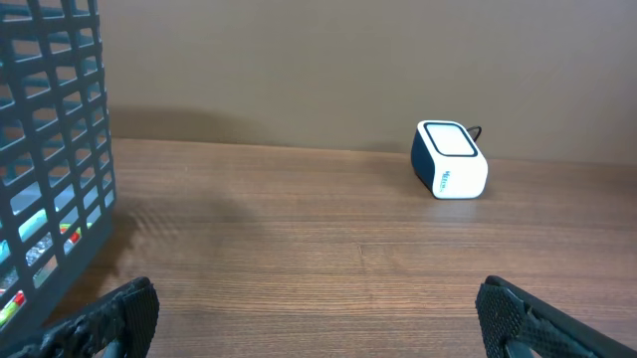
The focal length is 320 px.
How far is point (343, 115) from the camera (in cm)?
60.3
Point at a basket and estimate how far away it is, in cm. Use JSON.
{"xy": [56, 157], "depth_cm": 25.1}
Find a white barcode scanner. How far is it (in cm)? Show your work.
Location: (448, 159)
Opposite edges: (411, 159), (485, 159)
Apparent span = 485 - 411 = 74 px
Real span ≈ 11.3 cm
Distance from the camera = focal length * real span / apparent span = 320 * 11.3 / 74 = 48.9 cm
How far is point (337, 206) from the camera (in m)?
0.459
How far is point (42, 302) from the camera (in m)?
0.261
